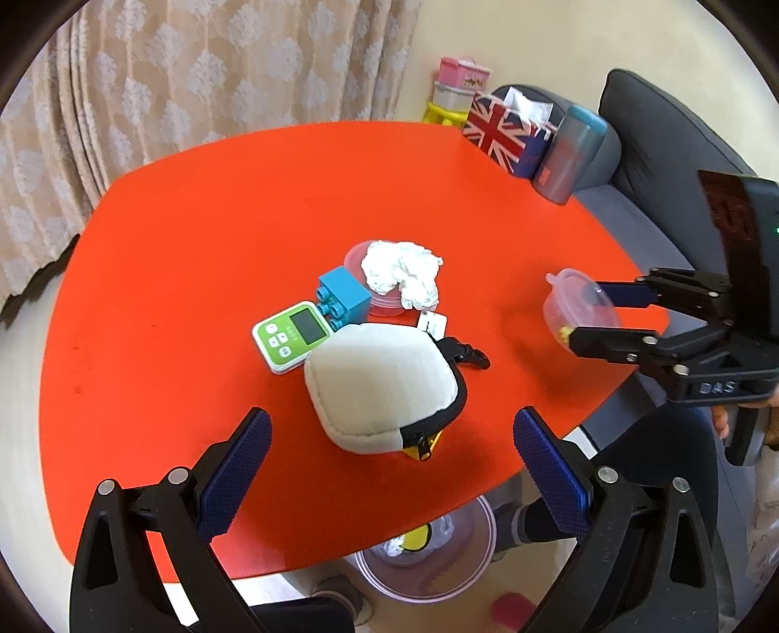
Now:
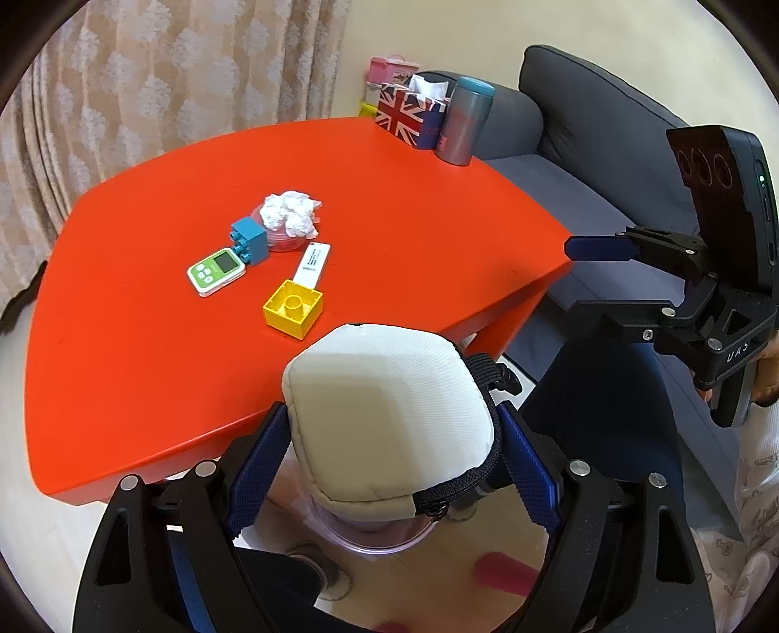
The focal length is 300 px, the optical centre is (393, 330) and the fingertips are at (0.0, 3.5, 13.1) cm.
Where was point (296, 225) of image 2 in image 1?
[417, 297]
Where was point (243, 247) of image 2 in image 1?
[337, 314]
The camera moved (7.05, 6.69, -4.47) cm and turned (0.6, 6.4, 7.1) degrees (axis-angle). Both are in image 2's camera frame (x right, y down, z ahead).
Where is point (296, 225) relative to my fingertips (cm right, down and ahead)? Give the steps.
Match in image 1: (417, 297)
Lens distortion: too large to triangulate
Depth: about 22.4 cm
Right of the camera: about -7.9 cm
Down from the camera: about -8.5 cm
From the fingertips = (right, down, depth) - fingertips = (-7.9, -8.5, 22.4) - (0.0, 3.5, 13.1) = (-7.9, -12.0, 9.3) cm
If I closed now, would that point be between the fingertips? no
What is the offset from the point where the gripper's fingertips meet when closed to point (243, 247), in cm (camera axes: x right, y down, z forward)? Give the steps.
Match in image 1: (337, 314)
Lens distortion: too large to triangulate
Depth: about 22.1 cm
Right of the camera: about -12.6 cm
Down from the camera: about -6.9 cm
From the fingertips = (right, down, depth) - fingertips = (-12.6, -6.9, 22.1) - (0.0, 3.5, 13.1) = (-12.6, -10.4, 9.0) cm
If I closed now, would that point be between the fingertips? no
